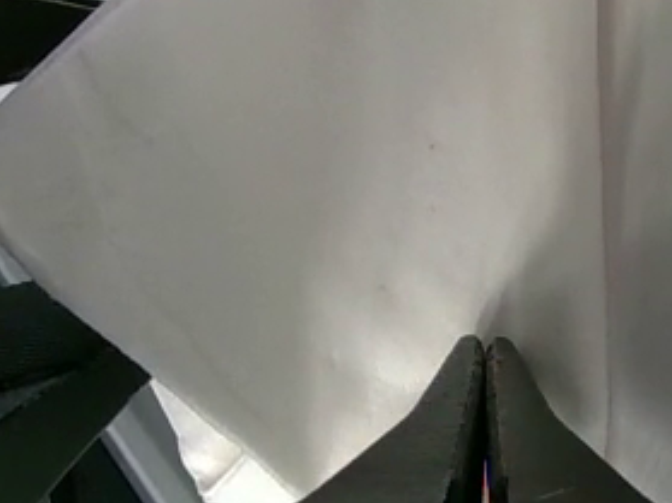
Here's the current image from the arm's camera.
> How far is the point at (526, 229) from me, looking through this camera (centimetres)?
I'd estimate 14.0 centimetres.
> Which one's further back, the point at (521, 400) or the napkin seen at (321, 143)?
That's the napkin seen at (321, 143).
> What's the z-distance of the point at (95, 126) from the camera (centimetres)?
It's roughly 13.8 centimetres from the lens.
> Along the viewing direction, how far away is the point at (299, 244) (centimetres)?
15.7 centimetres, roughly.
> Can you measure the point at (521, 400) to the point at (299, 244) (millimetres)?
Straight line: 57 millimetres.
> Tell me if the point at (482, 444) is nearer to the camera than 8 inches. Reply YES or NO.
YES
